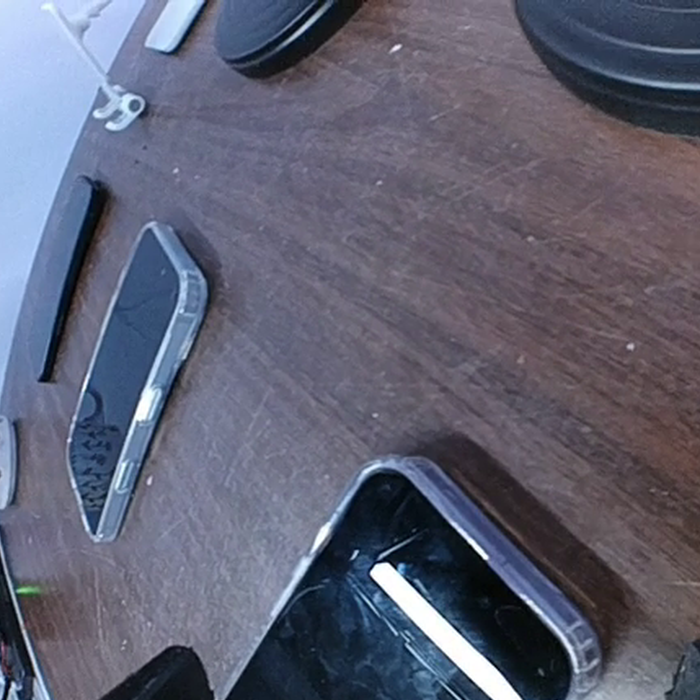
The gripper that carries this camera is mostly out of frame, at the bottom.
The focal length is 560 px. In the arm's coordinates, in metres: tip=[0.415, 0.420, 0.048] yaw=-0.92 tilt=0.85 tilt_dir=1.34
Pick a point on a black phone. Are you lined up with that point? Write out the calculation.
Black phone: at (87, 196)
Going straight down, the gripper lands at: (490, 661)
Offset right in the image: about -0.283 m
Offset up in the image: about 0.226 m
Image right, in the arm's axes = (cos(yaw), sin(yaw)) = (cos(-0.92), sin(-0.92)) = (0.606, -0.796)
Image up, in the arm's axes = (-sin(yaw), cos(yaw)) = (0.796, 0.606)
Move = offset right * image right + offset up * image up = -0.283 * (0.606, -0.796) + 0.226 * (0.796, 0.606) = (0.008, 0.362) m
New position = tip + move = (0.415, 0.420) + (0.008, 0.362) = (0.423, 0.782) m
Distance to move = sqrt(0.008^2 + 0.362^2) = 0.362 m
Lined up (within 0.02 m)? 0.362 >= 0.02, so no
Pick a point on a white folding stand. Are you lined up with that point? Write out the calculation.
White folding stand: at (123, 106)
Going straight down, the gripper lands at: (490, 661)
Offset right in the image: about -0.240 m
Offset up in the image: about 0.274 m
Image right, in the arm's axes = (cos(yaw), sin(yaw)) = (cos(-0.92), sin(-0.92)) = (0.606, -0.796)
Image up, in the arm's axes = (-sin(yaw), cos(yaw)) = (0.796, 0.606)
Move = offset right * image right + offset up * image up = -0.240 * (0.606, -0.796) + 0.274 * (0.796, 0.606) = (0.073, 0.357) m
New position = tip + move = (0.415, 0.420) + (0.073, 0.357) = (0.488, 0.777) m
Distance to move = sqrt(0.073^2 + 0.357^2) = 0.364 m
Lined up (within 0.02 m)? 0.364 >= 0.02, so no
